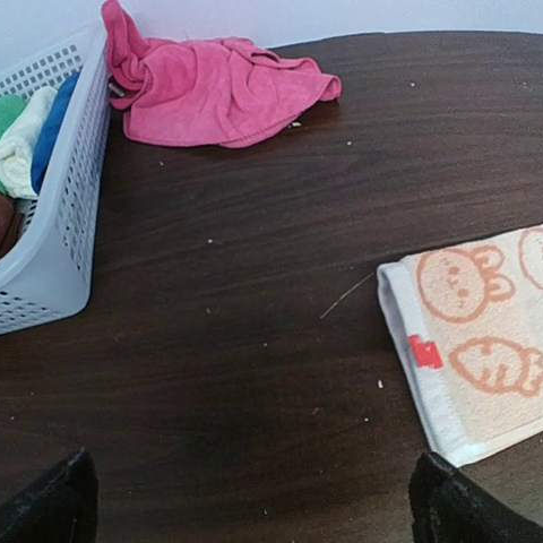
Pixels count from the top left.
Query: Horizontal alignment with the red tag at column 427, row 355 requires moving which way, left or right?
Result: right
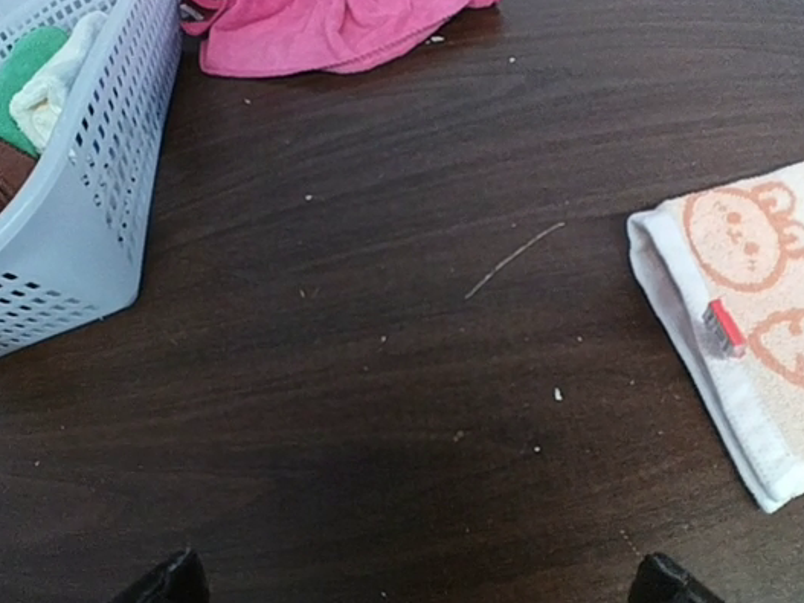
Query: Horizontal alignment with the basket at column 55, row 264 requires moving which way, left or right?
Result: left
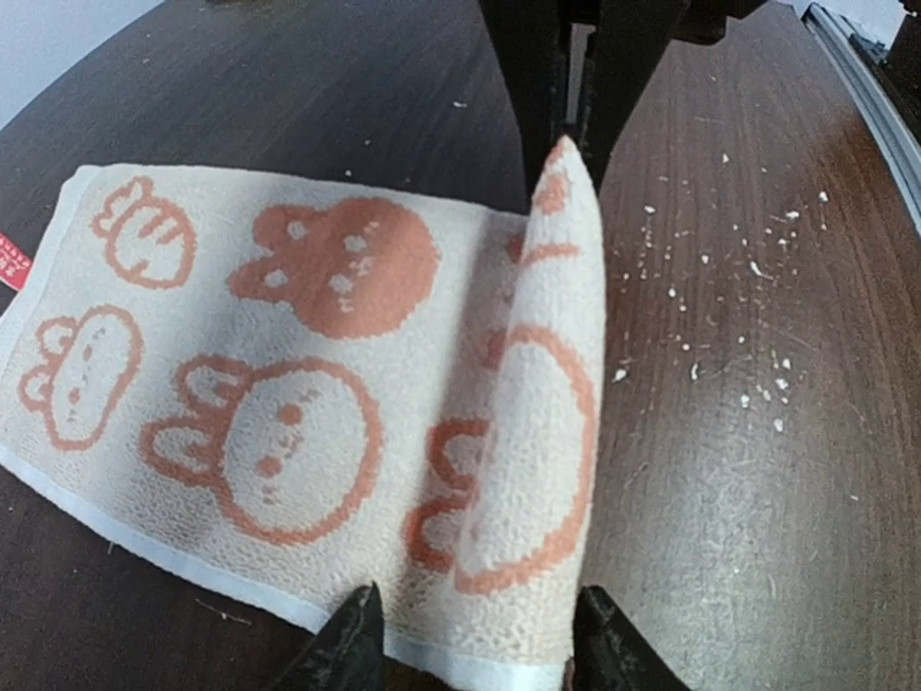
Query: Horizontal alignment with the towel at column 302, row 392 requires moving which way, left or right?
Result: left
